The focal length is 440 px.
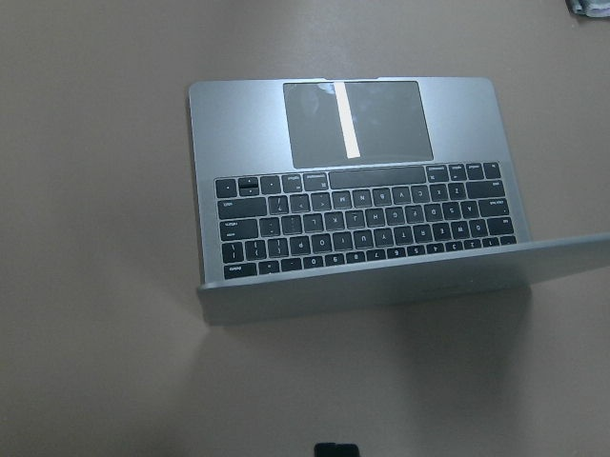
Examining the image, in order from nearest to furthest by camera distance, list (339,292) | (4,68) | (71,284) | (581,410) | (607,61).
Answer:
(339,292)
(71,284)
(4,68)
(581,410)
(607,61)

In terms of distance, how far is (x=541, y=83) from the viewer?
482mm

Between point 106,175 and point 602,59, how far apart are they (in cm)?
54.9

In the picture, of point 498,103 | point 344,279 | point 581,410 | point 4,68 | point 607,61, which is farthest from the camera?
point 607,61

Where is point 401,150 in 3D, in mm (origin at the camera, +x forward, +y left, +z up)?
(419, -91, 76)

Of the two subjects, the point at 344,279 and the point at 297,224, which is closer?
the point at 344,279

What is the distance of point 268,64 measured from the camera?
1.387 ft

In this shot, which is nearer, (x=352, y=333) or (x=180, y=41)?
(x=352, y=333)

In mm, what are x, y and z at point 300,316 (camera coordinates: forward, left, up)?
(374, 4, -72)

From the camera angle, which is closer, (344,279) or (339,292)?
(344,279)

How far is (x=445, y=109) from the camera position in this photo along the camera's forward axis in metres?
0.440

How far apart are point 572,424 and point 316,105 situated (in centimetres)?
37.3

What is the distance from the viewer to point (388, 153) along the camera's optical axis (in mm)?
415

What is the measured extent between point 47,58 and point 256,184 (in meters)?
0.212

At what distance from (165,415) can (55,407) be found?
79mm

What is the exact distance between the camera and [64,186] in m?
0.361

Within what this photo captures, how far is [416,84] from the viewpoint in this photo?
0.440 meters

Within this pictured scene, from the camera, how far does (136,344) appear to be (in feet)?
1.130

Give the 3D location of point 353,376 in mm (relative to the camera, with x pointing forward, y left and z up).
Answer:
(371, -40, -122)

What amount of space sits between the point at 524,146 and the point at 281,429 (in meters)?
0.363

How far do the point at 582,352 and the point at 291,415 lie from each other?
282 millimetres

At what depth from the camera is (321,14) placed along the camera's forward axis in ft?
1.467

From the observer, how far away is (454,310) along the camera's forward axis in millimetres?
402
